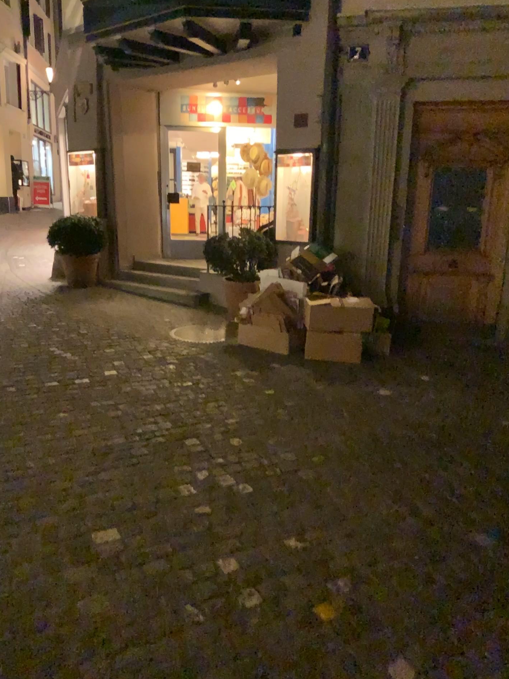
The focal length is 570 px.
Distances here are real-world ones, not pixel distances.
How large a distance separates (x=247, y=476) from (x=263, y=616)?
1067 millimetres

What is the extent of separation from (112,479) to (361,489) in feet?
4.18

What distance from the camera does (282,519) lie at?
2622 millimetres

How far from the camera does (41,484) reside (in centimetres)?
282

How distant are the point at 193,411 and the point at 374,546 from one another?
173cm

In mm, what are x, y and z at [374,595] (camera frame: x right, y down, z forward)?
(445, 950, 2139)

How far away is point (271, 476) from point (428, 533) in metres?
0.84

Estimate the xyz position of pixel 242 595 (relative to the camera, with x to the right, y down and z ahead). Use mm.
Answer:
(-45, 929, 2092)

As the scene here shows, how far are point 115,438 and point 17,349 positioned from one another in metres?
2.04

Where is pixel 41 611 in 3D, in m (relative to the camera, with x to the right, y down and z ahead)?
(-0.73, 0.93, 1.97)

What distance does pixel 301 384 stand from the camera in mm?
4594

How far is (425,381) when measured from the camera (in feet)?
15.4

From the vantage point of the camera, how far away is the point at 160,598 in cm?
206

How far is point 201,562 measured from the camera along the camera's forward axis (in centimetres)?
227

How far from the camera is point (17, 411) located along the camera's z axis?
369 cm

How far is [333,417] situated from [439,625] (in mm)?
2013

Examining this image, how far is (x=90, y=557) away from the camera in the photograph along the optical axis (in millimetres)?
2270

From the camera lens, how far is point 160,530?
249 centimetres
